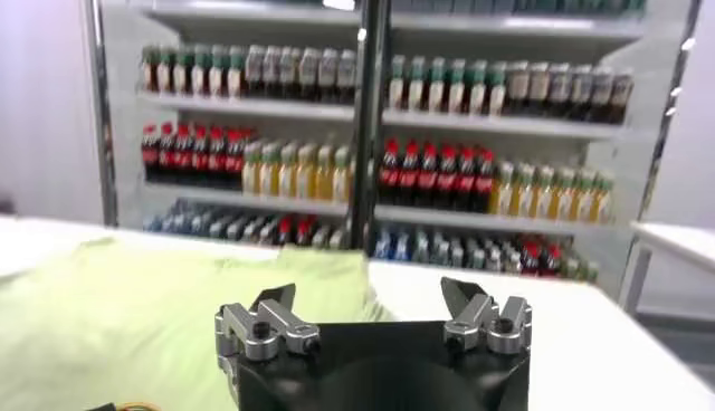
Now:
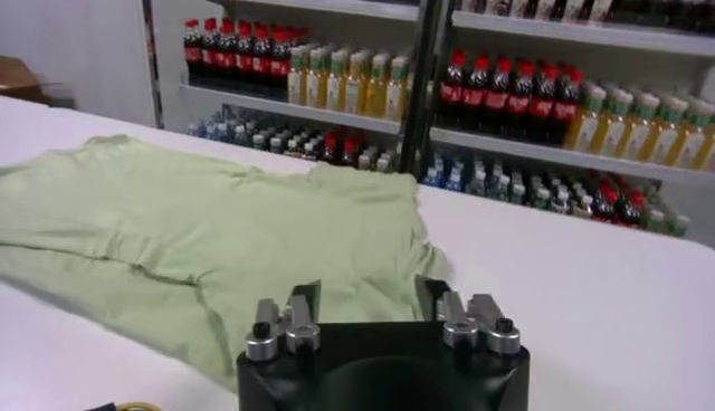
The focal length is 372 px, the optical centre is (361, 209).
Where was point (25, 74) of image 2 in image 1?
out of view
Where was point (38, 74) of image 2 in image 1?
out of view
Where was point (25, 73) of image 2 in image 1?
out of view
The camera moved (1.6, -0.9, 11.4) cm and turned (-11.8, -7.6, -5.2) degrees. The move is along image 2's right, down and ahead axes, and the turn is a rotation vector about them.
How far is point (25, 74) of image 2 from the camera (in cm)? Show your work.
Same point in image 1: out of view, so can't triangulate
Depth ≈ 229.6 cm
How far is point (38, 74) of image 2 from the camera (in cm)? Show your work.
Same point in image 1: out of view, so can't triangulate
Depth ≈ 233.1 cm
